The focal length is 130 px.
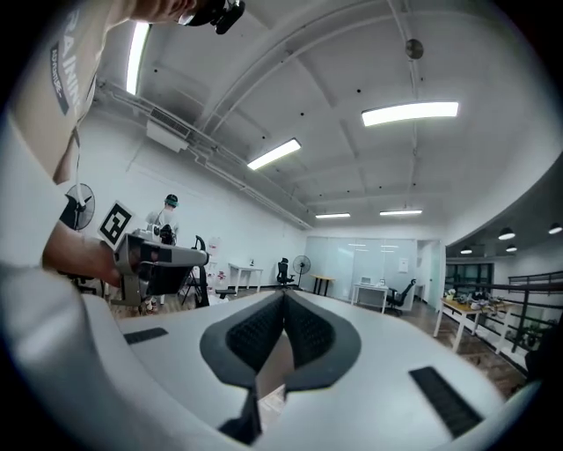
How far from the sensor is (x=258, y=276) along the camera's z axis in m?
4.069

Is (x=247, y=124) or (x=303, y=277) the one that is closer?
(x=247, y=124)

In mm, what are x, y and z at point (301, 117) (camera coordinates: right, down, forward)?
(306, -2081, 2108)

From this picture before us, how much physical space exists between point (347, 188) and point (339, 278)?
10.353 ft

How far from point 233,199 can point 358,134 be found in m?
3.442

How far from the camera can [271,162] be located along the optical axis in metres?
3.589

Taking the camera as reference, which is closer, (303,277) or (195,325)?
(195,325)

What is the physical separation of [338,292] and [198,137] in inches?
237.11

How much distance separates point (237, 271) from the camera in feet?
11.599

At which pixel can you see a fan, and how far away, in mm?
(303, 262), 5372 mm

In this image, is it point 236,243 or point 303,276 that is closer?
point 236,243

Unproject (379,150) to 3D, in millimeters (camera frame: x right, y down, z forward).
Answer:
(2089, -1698, 2341)

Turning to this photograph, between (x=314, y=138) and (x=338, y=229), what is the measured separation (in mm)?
3687

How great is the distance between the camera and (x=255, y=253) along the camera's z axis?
160.67 inches

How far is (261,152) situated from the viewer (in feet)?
10.610

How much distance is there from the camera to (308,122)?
2.195 m

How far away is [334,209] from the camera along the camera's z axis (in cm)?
533.3

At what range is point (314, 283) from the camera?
4878mm
